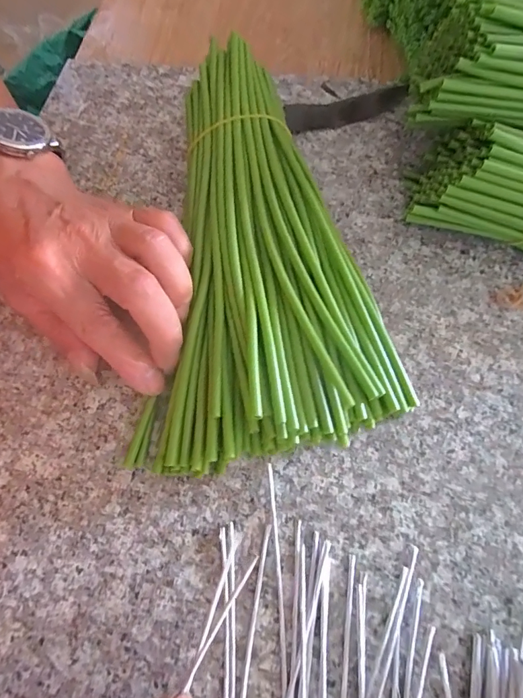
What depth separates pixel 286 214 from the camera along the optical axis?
23.0 cm

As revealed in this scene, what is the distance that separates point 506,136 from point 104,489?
29.2 cm

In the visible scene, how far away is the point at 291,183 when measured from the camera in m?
0.239

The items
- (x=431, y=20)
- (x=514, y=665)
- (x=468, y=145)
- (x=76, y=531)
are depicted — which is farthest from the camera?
(x=431, y=20)

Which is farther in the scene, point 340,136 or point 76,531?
point 340,136

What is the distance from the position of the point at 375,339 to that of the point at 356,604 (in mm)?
130

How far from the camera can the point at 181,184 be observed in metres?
0.298

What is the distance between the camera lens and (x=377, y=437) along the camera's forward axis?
0.721ft

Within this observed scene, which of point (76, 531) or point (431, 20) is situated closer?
point (76, 531)

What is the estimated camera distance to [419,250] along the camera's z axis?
0.266 metres

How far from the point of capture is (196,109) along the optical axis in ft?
0.888

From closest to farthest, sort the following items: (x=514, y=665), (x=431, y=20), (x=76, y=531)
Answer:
(x=514, y=665)
(x=76, y=531)
(x=431, y=20)

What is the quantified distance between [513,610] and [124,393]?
0.744 ft

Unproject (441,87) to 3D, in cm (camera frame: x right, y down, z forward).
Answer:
(10.1, -14.7, 22.3)

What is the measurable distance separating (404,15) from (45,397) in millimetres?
405

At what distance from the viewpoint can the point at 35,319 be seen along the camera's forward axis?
229 mm

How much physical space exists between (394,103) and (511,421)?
0.820 ft

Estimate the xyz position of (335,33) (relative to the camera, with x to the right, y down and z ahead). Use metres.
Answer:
(0.070, -0.299, 0.378)

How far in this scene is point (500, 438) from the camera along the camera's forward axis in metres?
0.218

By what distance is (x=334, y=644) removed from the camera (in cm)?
18.5

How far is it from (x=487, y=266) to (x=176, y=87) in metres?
0.289

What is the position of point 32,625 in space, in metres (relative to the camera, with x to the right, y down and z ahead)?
(-0.110, 0.133, 0.192)

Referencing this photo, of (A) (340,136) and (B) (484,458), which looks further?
(A) (340,136)
